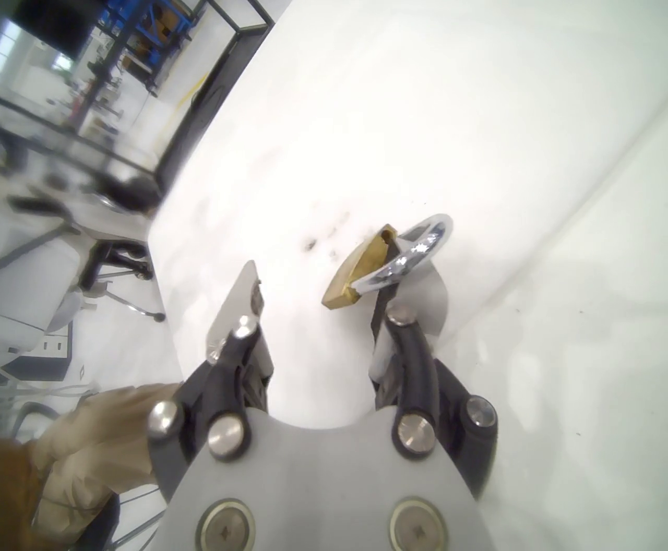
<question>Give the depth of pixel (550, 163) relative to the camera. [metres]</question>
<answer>0.116 metres</answer>
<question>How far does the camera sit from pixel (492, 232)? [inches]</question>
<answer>4.8 inches</answer>
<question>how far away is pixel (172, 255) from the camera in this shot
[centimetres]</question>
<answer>32.6 centimetres</answer>
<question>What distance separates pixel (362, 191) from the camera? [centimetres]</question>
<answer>17.4 centimetres</answer>
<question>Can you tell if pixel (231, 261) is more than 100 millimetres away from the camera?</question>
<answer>Yes</answer>
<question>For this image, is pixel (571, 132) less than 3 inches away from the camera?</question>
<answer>No</answer>
